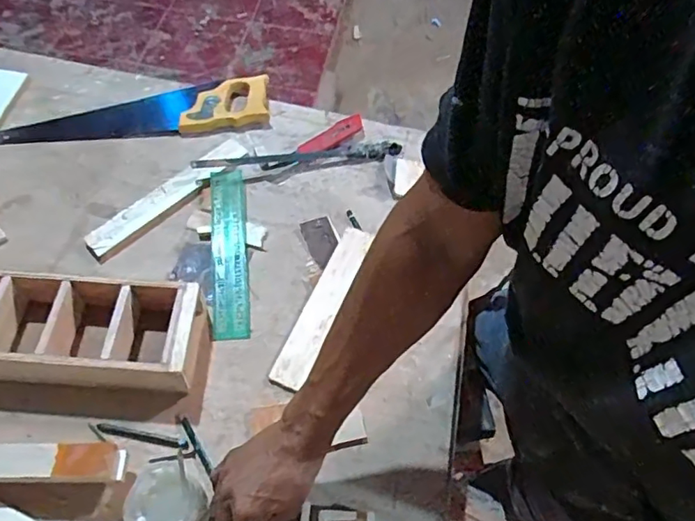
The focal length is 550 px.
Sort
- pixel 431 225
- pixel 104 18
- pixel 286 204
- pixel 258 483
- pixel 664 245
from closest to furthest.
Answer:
pixel 664 245 < pixel 431 225 < pixel 258 483 < pixel 286 204 < pixel 104 18

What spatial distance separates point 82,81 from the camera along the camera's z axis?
2.944 feet

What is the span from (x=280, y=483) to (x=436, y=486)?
19.5cm

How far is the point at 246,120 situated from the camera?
0.846 m

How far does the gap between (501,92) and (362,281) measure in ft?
0.631

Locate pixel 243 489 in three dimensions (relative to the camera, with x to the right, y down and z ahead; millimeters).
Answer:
(-91, 200, 475)

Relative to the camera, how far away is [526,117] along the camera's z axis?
29.5 centimetres

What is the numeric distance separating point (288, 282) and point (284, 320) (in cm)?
5.4

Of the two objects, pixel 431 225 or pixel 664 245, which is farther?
pixel 431 225

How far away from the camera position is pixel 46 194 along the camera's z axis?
2.489 feet

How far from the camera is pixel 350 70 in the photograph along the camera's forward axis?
187.7 centimetres

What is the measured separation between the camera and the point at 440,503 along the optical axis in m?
0.580

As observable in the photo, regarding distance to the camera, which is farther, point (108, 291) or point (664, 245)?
point (108, 291)

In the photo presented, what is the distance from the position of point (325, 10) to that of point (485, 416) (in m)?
1.611

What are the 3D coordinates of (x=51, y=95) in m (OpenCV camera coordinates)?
(-0.481, -0.268, 0.874)

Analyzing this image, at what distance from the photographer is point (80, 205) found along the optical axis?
29.35 inches

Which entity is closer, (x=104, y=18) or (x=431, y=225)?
(x=431, y=225)

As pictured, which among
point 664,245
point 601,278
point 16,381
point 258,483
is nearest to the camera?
point 664,245

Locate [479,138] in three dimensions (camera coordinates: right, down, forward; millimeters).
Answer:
(78, -72, 325)

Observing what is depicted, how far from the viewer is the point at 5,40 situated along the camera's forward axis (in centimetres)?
191.4

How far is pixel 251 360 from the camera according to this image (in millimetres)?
646

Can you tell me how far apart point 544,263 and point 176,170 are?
0.619 metres

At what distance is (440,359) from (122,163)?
0.535m
